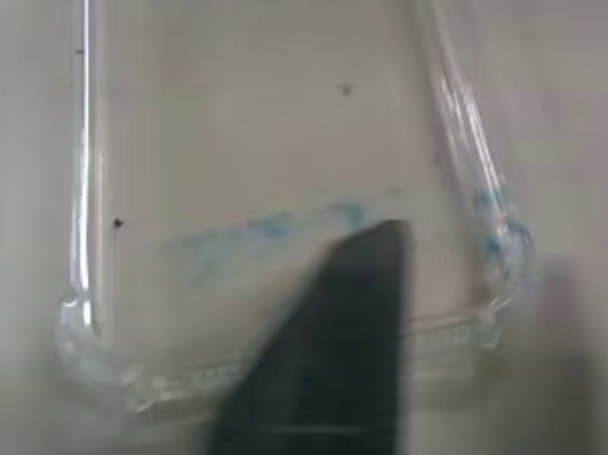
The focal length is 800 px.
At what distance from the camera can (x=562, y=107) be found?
12.4 centimetres

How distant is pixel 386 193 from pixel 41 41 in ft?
0.204

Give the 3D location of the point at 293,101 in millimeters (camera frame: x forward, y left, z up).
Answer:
(131, 1, 21)

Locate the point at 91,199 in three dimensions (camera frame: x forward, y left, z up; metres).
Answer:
(0.124, 0.031, 0.004)

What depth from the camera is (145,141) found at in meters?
0.129

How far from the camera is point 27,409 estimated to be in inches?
4.25

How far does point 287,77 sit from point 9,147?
4.4 cm

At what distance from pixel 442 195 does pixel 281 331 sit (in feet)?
0.140

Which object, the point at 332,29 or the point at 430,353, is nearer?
the point at 430,353

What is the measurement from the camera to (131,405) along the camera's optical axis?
0.349 ft

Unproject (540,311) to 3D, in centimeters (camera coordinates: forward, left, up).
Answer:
(10.7, -3.3, -1.2)

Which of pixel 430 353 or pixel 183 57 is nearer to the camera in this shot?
pixel 430 353

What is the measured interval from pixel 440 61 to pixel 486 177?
0.024m

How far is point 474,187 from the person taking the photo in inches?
4.71

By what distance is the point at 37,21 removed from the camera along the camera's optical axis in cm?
13.8

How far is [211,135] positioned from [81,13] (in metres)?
0.033

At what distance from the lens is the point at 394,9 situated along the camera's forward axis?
13.7cm

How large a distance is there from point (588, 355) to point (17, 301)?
0.257 ft

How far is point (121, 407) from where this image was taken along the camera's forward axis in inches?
4.19

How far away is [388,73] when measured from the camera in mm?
132
